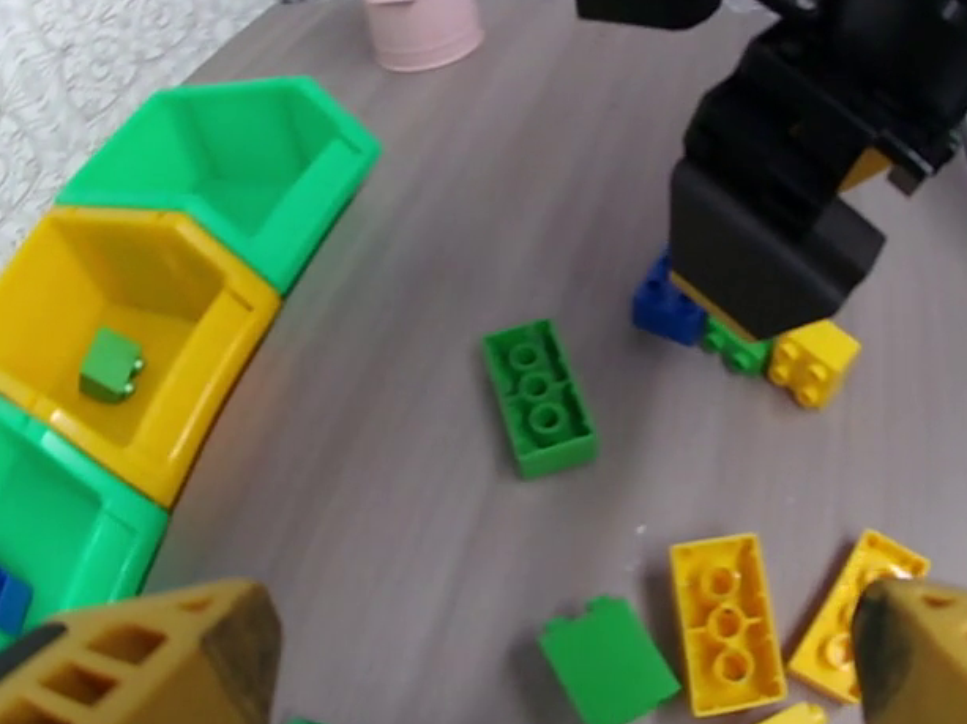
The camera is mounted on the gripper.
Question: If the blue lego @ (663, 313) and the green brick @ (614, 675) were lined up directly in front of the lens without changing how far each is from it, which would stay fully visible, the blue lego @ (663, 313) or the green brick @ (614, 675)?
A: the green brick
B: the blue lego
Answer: A

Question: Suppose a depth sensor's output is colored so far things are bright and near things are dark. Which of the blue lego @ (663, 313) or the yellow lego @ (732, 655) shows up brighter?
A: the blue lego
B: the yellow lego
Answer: A

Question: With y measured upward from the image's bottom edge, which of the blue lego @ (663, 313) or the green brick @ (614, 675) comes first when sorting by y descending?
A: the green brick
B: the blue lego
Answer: B

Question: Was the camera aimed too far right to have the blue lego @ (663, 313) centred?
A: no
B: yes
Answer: A

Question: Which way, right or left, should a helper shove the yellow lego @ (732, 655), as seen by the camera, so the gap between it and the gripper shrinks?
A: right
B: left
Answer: B

